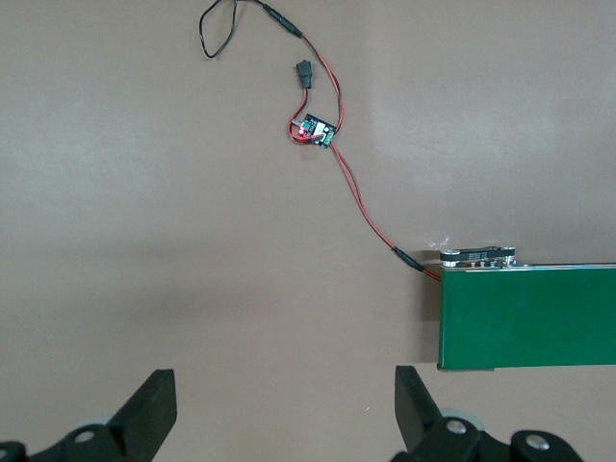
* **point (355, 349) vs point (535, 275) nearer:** point (535, 275)
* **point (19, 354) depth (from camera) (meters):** 0.600
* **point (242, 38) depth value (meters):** 0.543
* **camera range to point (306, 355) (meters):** 0.613
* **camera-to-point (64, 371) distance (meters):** 0.606
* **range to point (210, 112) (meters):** 0.557
